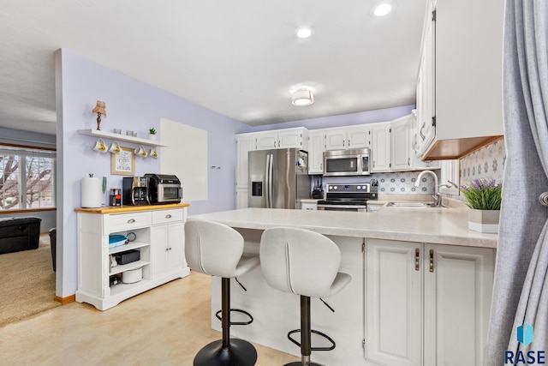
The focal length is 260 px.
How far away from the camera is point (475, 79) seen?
3.85 ft

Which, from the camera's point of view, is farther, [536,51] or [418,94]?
[418,94]

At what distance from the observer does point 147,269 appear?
2.93 meters

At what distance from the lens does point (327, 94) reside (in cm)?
377

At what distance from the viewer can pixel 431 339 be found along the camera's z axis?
1.30 m

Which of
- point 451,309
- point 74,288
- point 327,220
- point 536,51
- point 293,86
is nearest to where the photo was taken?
point 536,51

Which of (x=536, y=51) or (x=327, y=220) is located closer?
(x=536, y=51)

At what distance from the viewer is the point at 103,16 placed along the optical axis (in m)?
2.06

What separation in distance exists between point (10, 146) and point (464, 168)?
7.94 m

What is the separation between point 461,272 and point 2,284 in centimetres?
449

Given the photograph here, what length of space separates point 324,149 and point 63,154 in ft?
11.9

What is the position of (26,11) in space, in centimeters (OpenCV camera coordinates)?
(-189, -131, 200)

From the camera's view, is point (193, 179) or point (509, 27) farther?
point (193, 179)

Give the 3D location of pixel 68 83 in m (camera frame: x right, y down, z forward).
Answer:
(-2.05, -0.99, 2.62)

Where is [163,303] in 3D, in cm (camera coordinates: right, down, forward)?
(-109, 119, 258)

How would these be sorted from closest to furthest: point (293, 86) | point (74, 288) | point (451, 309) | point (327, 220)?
point (451, 309) < point (327, 220) < point (74, 288) < point (293, 86)

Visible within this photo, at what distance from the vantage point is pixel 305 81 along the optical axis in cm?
329

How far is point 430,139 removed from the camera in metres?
1.54

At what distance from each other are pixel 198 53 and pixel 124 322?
8.42ft

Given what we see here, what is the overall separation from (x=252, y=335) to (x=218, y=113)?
12.3ft

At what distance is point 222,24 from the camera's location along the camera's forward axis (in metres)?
2.16

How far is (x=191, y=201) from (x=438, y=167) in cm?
375

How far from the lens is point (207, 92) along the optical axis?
369 centimetres
